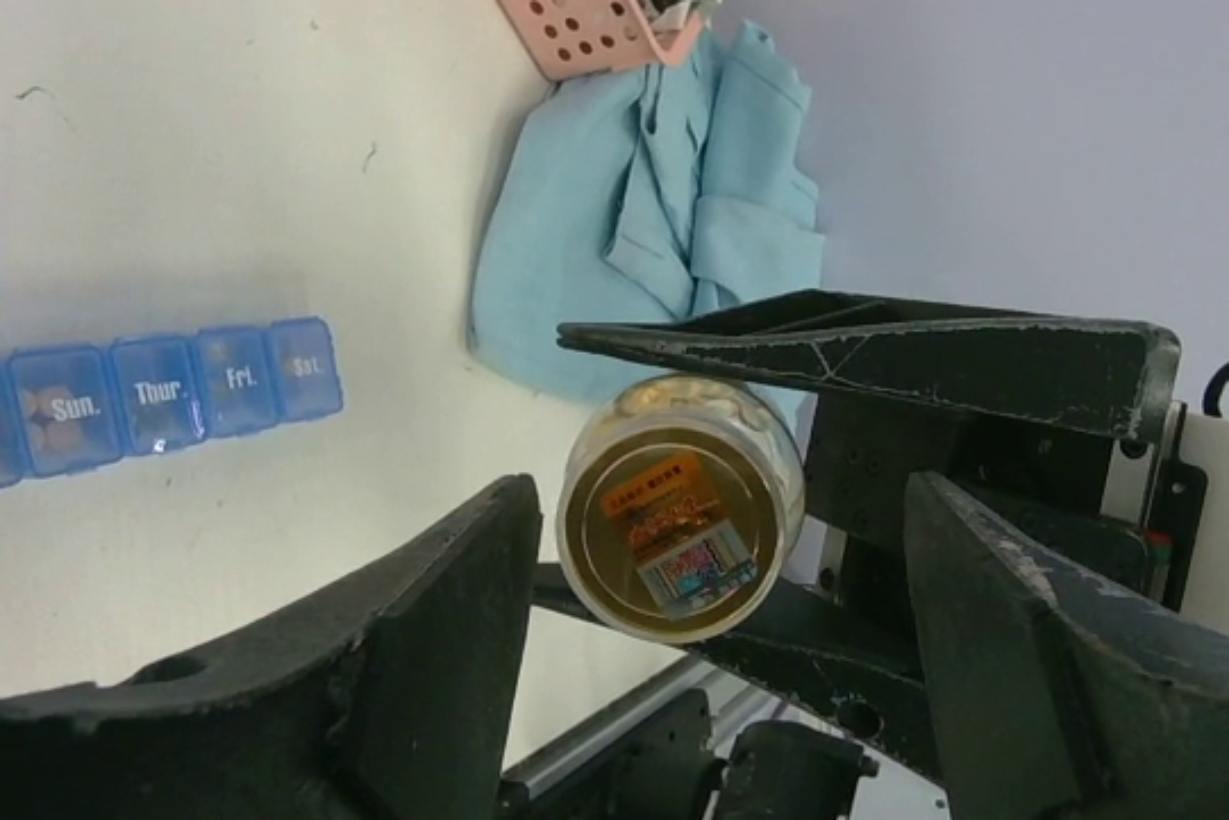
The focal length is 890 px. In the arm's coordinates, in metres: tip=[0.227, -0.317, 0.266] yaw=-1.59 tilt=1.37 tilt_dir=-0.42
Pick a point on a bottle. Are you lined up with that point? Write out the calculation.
Bottle: at (680, 516)
Where the gripper would land, going straight down: (710, 494)
Gap right in the image ≈ 0.000 m
Gap up in the image ≈ -0.003 m
Image right, in the arm's axes = (cos(yaw), sin(yaw)) = (cos(-1.59), sin(-1.59)) = (-0.019, -1.000)
Image up, in the arm's axes = (-sin(yaw), cos(yaw)) = (1.000, -0.019)
Move = gap right * image right + gap up * image up = 0.000 * (-0.019, -1.000) + (-0.003) * (1.000, -0.019) = (-0.003, 0.000) m
Goal = tip + move = (0.227, -0.317) + (-0.003, 0.000) = (0.224, -0.317) m
Length of the move = sqrt((-0.003)^2 + 0.000^2) = 0.003 m
Lined up (within 0.02 m)? 0.003 < 0.02, so yes
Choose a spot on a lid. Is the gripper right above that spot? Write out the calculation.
Lid: at (64, 391)
Where the gripper would land, going straight down: (710, 494)
Gap right in the image ≈ 0.006 m, ignoring height (the point only appears left of the landing spot because of the viewpoint)
Gap up in the image ≈ 0.047 m
Image right, in the arm's axes = (cos(yaw), sin(yaw)) = (cos(-1.59), sin(-1.59)) = (-0.019, -1.000)
Image up, in the arm's axes = (-sin(yaw), cos(yaw)) = (1.000, -0.019)
Move = gap right * image right + gap up * image up = 0.006 * (-0.019, -1.000) + 0.047 * (1.000, -0.019) = (0.047, -0.007) m
Goal = tip + move = (0.227, -0.317) + (0.047, -0.007) = (0.274, -0.324) m
Length of the move = sqrt(0.047^2 + (-0.007)^2) = 0.048 m
Lined up (within 0.02 m)? 0.048 >= 0.02, so no
